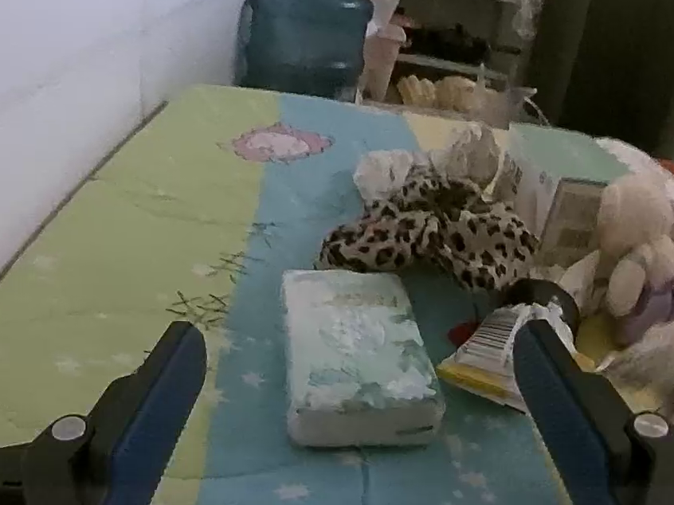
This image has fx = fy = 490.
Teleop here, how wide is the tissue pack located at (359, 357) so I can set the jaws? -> about 5.1 centimetres
